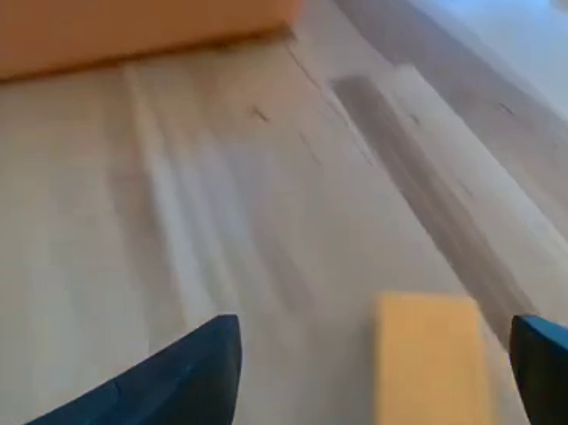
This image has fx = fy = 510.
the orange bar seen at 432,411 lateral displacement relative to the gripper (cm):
1.3 to the right
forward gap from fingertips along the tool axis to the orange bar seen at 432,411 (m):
0.008
